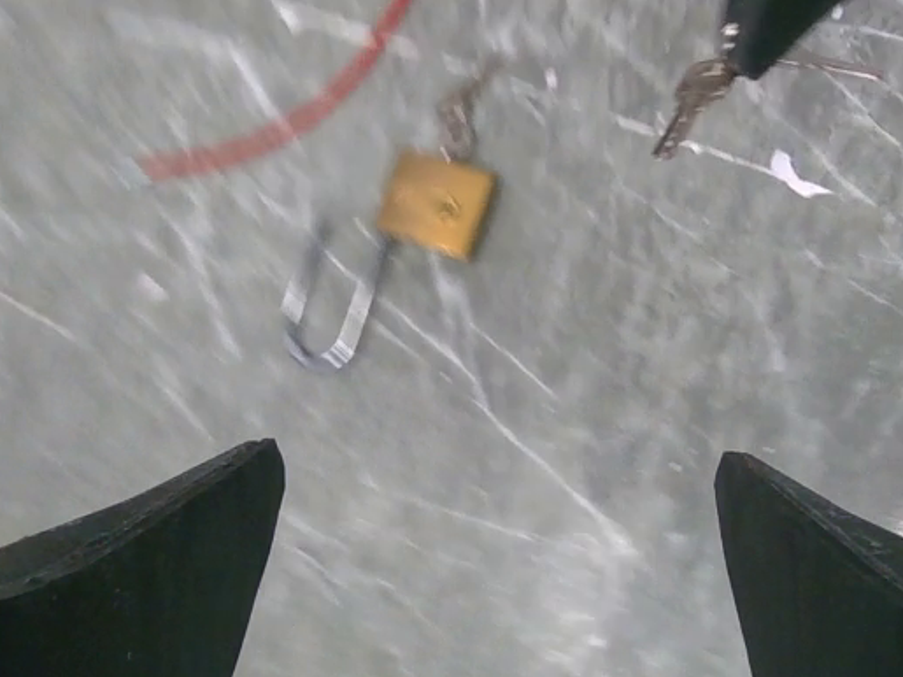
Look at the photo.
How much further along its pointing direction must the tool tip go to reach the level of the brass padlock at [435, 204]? About 0.234 m.
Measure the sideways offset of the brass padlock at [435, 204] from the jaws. Left: 0.044 m.
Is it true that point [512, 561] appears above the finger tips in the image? No.
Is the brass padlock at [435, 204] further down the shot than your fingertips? No.
